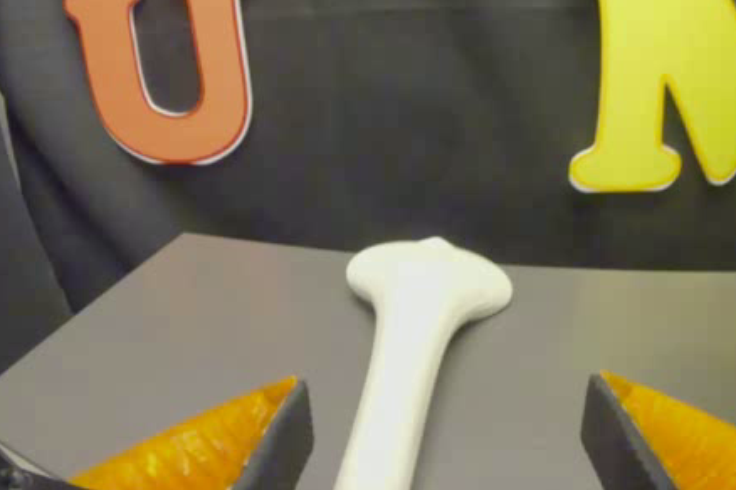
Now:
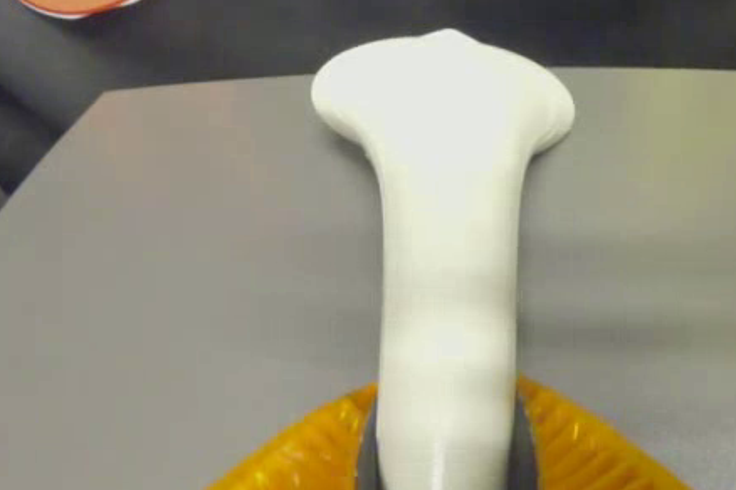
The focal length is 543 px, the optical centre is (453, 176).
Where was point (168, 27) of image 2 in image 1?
[231, 190]
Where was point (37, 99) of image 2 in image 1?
[103, 217]
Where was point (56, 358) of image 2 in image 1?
[148, 388]
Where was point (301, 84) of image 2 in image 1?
[335, 263]
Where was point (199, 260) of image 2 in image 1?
[254, 349]
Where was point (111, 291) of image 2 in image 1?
[194, 357]
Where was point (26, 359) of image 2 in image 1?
[123, 386]
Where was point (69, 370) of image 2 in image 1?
[158, 395]
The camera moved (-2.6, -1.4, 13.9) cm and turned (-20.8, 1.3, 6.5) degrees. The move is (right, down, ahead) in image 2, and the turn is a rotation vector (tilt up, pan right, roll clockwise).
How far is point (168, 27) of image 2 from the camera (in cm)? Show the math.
Same point in image 1: (231, 190)
Lens distortion: too large to triangulate
Estimated depth ≈ 39.9 cm
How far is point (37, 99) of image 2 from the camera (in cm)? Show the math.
Same point in image 1: (103, 217)
Lens distortion: too large to triangulate
Estimated depth ≈ 45.4 cm
